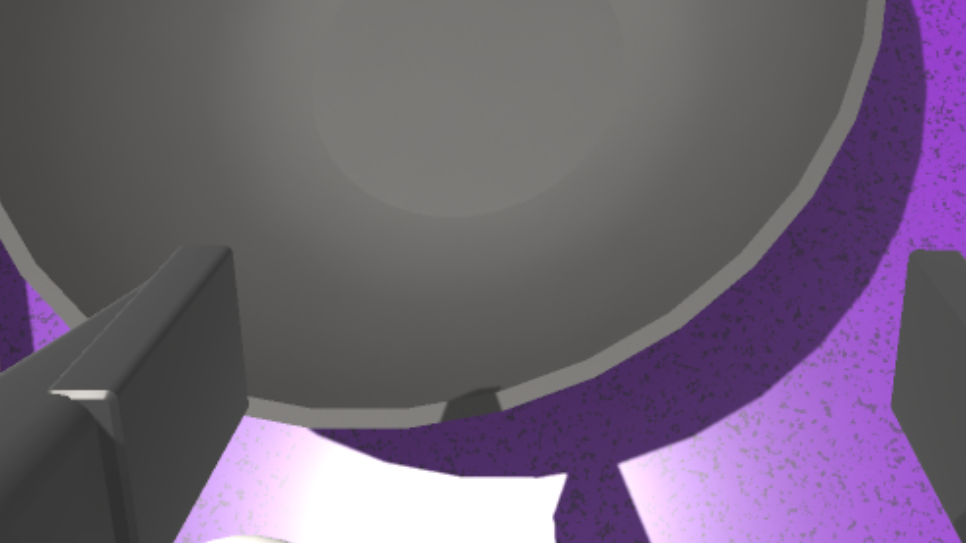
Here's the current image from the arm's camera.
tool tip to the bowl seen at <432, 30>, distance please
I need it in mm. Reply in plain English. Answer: From the fingertips, the distance to the bowl seen at <432, 30> comes to 141 millimeters.
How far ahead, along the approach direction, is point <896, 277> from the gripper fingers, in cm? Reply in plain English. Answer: The gripper's remaining advance to be level with point <896, 277> is 8.9 centimeters.
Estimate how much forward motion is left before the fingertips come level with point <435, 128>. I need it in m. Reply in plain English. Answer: To be level with point <435, 128>, the gripper must still advance 0.120 meters.
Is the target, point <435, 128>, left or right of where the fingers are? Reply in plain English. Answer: To reach point <435, 128>, the hand has to go left.
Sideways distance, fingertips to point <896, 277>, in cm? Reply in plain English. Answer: Lining my fingers up with point <896, 277> takes a sideways move of 6.5 centimeters right.
